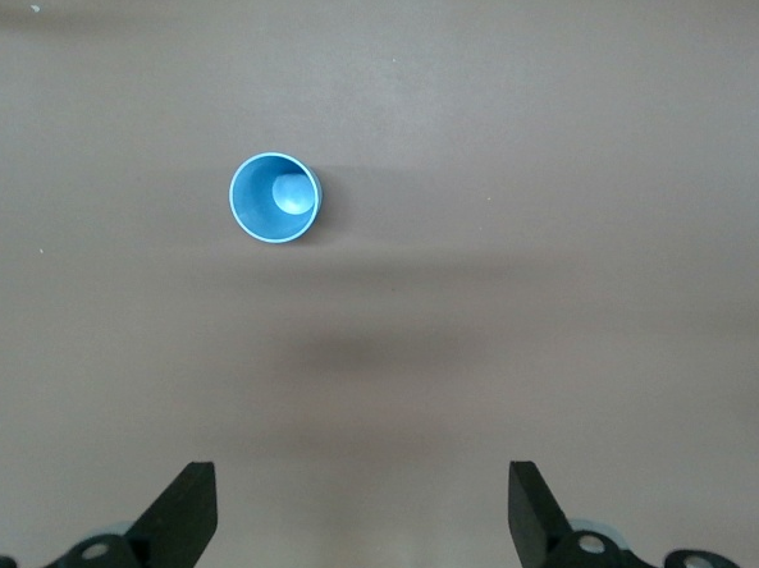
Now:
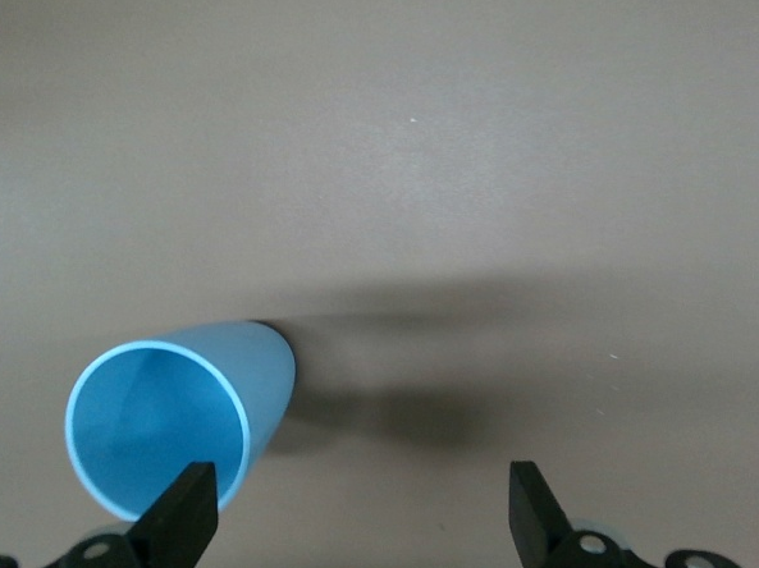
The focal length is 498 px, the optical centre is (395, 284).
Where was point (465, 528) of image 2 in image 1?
[406, 292]
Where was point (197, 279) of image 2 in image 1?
[265, 140]
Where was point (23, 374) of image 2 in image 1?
[151, 192]
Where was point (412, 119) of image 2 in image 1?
[394, 60]
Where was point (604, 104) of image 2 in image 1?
[493, 62]
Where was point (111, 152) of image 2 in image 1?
[219, 61]
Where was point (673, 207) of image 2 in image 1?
[524, 121]
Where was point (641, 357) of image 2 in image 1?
[503, 200]
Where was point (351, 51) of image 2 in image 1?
[363, 18]
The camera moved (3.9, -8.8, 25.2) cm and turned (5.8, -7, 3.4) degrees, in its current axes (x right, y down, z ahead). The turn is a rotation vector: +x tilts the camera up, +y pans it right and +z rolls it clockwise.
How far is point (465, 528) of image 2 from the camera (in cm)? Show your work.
Same point in image 1: (406, 292)
Lens distortion: small
Corrected for the turn = (406, 292) rotated by (-5.8, 7, -3.4) degrees = (470, 341)
Disparity in y = 341 - 528 = -187 px
Pixels from centre = 341 - 284 = 57 px
Depth = (focal length × move down - pixels from centre × move ahead) / disparity = (498 × (-8.8) - 57 × 25.2) / (-187) = (-4382.4 - 1436.4) / (-187) = -5818.8 / (-187) = 31.1 cm
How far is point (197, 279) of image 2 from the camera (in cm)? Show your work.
Same point in image 1: (265, 140)
Lens distortion: small
Corrected for the turn = (265, 140) rotated by (-5.8, 7, -3.4) degrees = (324, 202)
Disparity in x = 324 - 197 = 127 px
Pixels from centre = 324 - 395 = -71 px
Depth = (focal length × move right - pixels from centre × move ahead) / disparity = (498 × 3.9 - (-71) × 25.2) / 127 = (1942.2 - (-1789.2)) / 127 = 3731.4 / 127 = 29.4 cm
